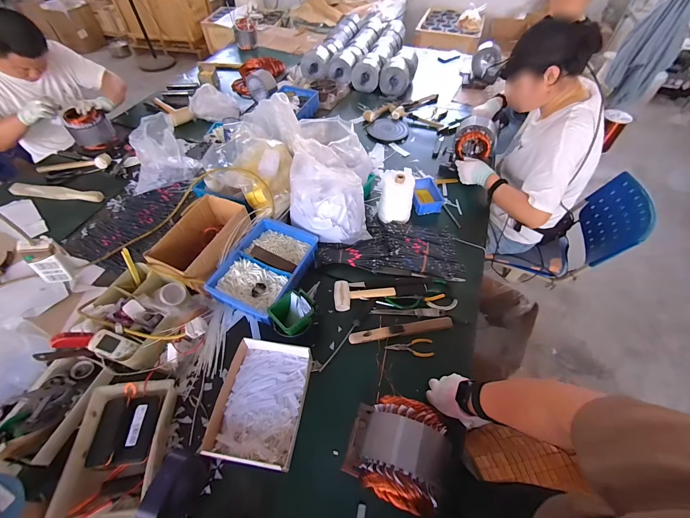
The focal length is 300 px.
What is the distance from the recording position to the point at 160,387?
69.0 centimetres

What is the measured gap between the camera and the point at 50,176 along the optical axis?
1.136m

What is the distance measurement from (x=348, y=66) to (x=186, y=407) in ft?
5.819

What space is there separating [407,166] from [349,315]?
0.732 m

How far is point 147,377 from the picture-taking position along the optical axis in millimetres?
680

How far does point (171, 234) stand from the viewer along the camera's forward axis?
83.5 centimetres

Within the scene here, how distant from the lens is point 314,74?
1.718 meters

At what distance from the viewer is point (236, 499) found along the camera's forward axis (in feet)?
2.016

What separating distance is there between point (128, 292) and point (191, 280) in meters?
0.163

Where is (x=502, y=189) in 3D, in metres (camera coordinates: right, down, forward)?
(0.542, -0.240, 1.042)

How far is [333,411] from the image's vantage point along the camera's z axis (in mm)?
705

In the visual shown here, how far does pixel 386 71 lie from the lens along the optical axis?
1650 millimetres

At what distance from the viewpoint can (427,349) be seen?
0.793 meters

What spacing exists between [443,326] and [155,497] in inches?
27.64

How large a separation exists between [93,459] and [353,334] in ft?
1.971

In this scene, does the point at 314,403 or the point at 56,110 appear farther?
the point at 56,110

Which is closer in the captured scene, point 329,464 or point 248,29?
point 329,464

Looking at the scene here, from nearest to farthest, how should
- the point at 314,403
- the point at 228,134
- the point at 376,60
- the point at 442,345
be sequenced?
the point at 314,403 → the point at 442,345 → the point at 228,134 → the point at 376,60

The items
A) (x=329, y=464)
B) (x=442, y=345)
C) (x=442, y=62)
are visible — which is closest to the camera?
(x=329, y=464)

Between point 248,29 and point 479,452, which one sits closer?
point 479,452

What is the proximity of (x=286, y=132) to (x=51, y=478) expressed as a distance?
1.088m

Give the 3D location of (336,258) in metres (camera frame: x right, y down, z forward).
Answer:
(-0.027, -0.002, 0.927)

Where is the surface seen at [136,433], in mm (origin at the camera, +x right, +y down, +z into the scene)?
(-436, 364, 631)
